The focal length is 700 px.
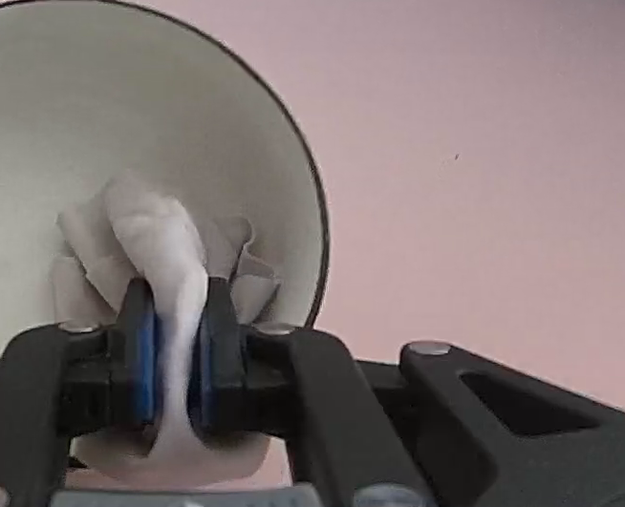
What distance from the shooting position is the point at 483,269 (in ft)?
0.77

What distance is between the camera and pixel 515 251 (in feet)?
0.80

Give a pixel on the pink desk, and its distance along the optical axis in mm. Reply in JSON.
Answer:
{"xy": [508, 112], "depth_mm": 296}

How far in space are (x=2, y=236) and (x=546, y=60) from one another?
277mm

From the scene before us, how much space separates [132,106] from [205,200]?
1.06 inches

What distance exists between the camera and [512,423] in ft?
0.28

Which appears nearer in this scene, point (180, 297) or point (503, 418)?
point (503, 418)

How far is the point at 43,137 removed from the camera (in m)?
0.15

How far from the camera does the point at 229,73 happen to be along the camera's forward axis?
0.15 meters

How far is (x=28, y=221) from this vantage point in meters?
0.15

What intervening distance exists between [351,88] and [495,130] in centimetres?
6.3

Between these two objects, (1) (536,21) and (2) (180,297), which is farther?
(1) (536,21)

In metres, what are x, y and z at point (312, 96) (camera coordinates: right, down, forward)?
(0.000, -0.061, 0.271)

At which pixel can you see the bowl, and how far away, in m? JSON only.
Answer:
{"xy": [69, 159], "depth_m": 0.152}

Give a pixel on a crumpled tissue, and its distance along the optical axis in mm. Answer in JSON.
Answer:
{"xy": [164, 245], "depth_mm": 136}

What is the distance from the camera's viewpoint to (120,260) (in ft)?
0.48

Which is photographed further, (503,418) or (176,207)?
(176,207)

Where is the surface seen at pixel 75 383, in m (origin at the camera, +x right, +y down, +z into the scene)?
(-0.032, 0.019, 0.094)

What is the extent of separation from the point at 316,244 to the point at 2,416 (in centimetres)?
8.4

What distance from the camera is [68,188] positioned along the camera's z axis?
0.15m
